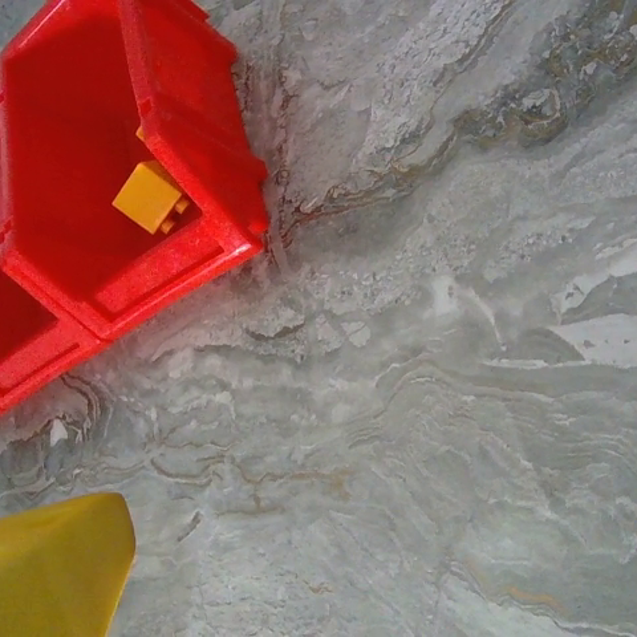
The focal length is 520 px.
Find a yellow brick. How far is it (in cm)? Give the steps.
Position in the image: (150, 197)
Edges: (128, 179), (173, 213)
Size in pixels = √((173 - 128)² + (213 - 179)²) = 56 px
True size ≈ 3.1 cm
Depth = focal length · true size / size in pixels = 520 · 3.1 / 56 = 28.8 cm
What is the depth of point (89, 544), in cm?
8.2
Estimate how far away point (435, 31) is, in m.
0.25
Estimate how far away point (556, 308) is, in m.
0.20
